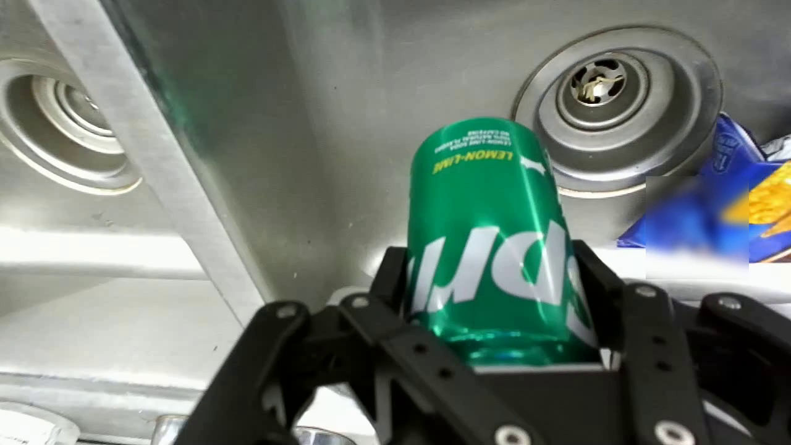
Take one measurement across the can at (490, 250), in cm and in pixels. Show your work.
Actual span ≈ 5.2 cm
Edge pixels: (407, 272), (567, 231)
Span in the image = √((567 - 407)² + (272 - 231)²) = 165 px
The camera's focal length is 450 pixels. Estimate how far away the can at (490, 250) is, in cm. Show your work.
Distance from the camera = focal length · actual span / span in the image = 450 · 5.2 / 165 = 14.2 cm
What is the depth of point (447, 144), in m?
0.161
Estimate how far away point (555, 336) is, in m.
0.116
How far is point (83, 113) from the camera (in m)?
0.351
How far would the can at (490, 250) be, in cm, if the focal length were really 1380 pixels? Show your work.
Distance from the camera = focal length · actual span / span in the image = 1380 · 5.2 / 165 = 43.5 cm
